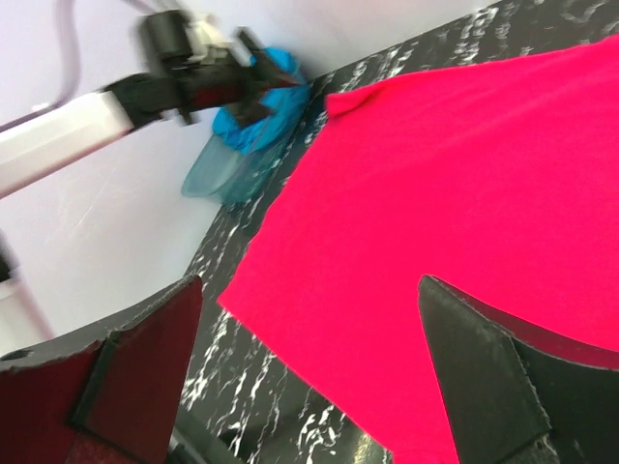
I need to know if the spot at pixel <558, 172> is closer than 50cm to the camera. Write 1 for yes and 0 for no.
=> 1
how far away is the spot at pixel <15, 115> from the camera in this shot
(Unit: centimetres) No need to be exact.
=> 66cm.
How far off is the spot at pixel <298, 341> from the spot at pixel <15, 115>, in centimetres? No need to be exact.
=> 64cm.
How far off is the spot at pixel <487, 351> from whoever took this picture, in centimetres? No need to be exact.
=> 9cm.
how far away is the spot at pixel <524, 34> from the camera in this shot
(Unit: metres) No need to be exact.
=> 0.48m.
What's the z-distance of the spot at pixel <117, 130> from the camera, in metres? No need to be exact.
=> 0.44m.
